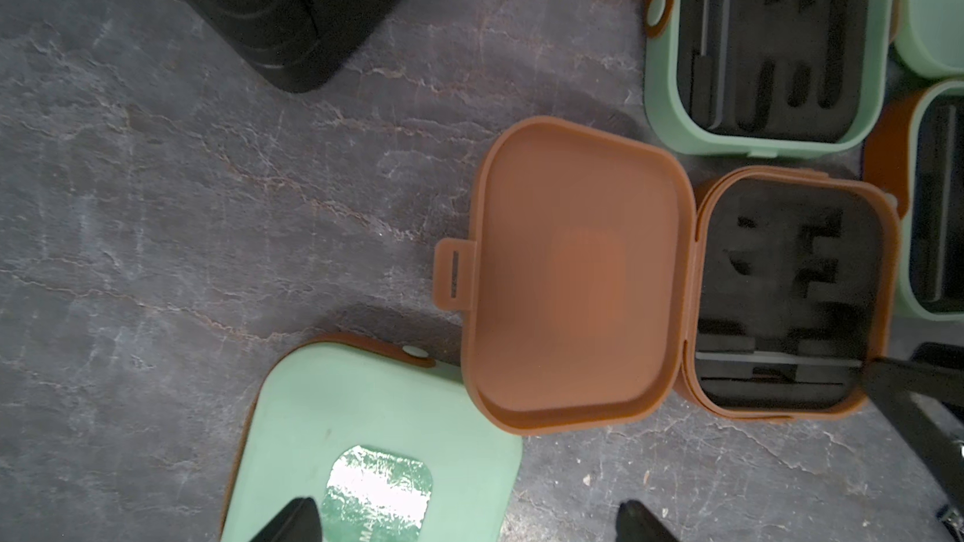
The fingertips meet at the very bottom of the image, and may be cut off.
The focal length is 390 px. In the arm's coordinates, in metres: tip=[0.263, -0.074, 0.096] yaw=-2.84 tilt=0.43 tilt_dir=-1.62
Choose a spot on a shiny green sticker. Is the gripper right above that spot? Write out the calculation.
Shiny green sticker: pixel (377, 501)
Spot straight below the gripper: (439, 430)
Error right in the image ~ -0.025 m
Error up in the image ~ -0.026 m
Image right, in the arm's axes = (cos(yaw), sin(yaw)) = (cos(-2.84), sin(-2.84)) = (-0.955, -0.297)
Image up, in the arm's axes = (-sin(yaw), cos(yaw)) = (0.297, -0.955)
Move = error right * image right + error up * image up = -0.025 * (-0.955, -0.297) + (-0.026) * (0.297, -0.955) = (0.016, 0.032) m
New position = tip + move = (0.263, -0.074) + (0.016, 0.032) = (0.279, -0.042) m
Distance to move = sqrt(0.016**2 + 0.032**2) = 0.036 m
Lined up (within 0.02 m)? 0.036 >= 0.02, so no
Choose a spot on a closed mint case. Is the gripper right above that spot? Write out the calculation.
Closed mint case: pixel (384, 406)
Spot straight below the gripper: (439, 430)
Error right in the image ~ -0.021 m
Error up in the image ~ 0.010 m
Image right, in the arm's axes = (cos(yaw), sin(yaw)) = (cos(-2.84), sin(-2.84)) = (-0.955, -0.297)
Image up, in the arm's axes = (-sin(yaw), cos(yaw)) = (0.297, -0.955)
Move = error right * image right + error up * image up = -0.021 * (-0.955, -0.297) + 0.010 * (0.297, -0.955) = (0.023, -0.003) m
New position = tip + move = (0.263, -0.074) + (0.023, -0.003) = (0.286, -0.077) m
Distance to move = sqrt(0.023**2 + (-0.003)**2) = 0.023 m
Lined up (within 0.02 m)? 0.023 >= 0.02, so no
